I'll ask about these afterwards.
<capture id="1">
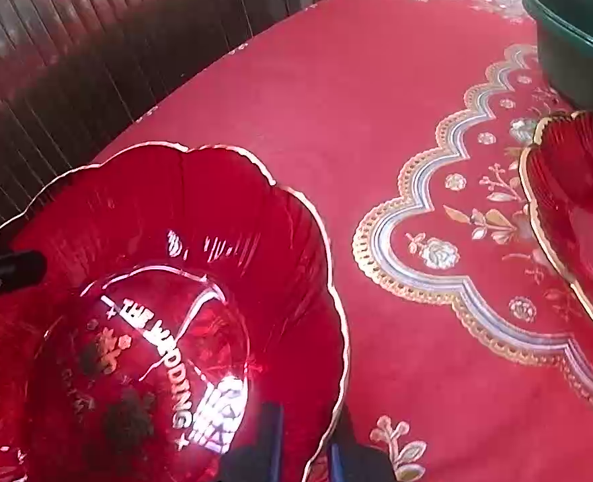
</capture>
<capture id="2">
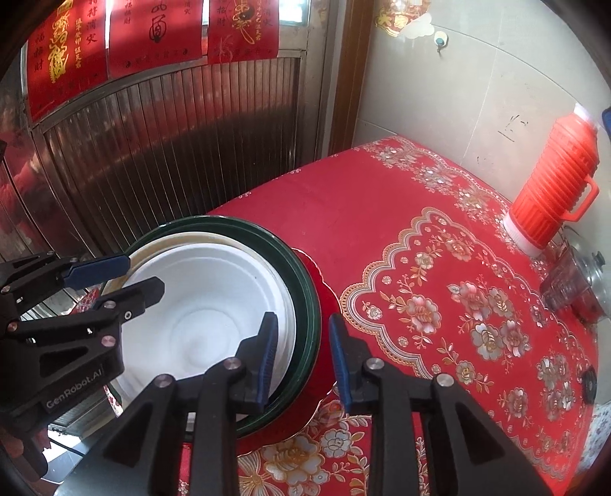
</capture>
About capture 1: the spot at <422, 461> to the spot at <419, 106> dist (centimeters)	20.7
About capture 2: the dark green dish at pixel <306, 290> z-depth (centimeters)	16.4
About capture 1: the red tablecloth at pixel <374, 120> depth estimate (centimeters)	24.5
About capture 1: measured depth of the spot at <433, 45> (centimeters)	29.9
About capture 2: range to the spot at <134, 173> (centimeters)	36.2
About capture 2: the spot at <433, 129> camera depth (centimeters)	52.2
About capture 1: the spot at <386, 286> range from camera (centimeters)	17.0
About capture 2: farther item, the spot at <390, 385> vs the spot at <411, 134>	spot at <411, 134>
